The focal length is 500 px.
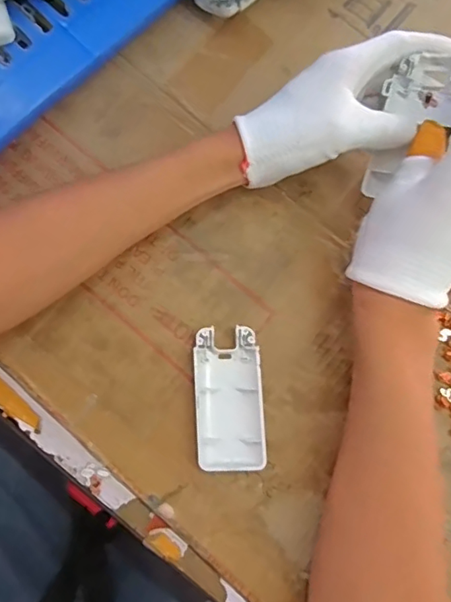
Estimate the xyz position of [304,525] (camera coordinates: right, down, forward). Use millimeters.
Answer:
(49, 152, 368)

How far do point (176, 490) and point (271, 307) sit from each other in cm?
14.5

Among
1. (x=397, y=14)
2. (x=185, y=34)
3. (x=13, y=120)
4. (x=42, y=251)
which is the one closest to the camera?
(x=42, y=251)

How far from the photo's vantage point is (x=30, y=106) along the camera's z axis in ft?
1.090

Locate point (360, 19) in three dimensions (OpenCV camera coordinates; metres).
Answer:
(0.107, -0.232, 0.417)

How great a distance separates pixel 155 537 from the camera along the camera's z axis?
0.353 m

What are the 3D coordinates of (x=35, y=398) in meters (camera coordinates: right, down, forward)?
(-0.136, 0.069, 0.343)

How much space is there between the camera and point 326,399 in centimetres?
38.2

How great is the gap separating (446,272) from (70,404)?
0.257 meters

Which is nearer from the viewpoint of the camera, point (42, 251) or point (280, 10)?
point (42, 251)

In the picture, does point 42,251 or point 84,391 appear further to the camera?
point 84,391

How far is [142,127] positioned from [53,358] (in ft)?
0.612

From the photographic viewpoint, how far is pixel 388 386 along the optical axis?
332 mm

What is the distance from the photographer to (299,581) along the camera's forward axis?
1.182 feet

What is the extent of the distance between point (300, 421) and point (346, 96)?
22.1 centimetres

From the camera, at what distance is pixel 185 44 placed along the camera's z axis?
38.4 centimetres

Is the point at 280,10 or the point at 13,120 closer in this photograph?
the point at 13,120

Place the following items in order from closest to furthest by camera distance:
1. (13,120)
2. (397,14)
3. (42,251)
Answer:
(42,251)
(13,120)
(397,14)

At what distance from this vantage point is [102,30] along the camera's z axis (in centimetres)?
34.5

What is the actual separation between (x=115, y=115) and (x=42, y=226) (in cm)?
12.6

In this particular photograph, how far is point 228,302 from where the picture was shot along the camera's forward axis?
1.231 feet

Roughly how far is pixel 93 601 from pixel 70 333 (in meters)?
0.279

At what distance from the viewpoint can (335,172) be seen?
394 mm
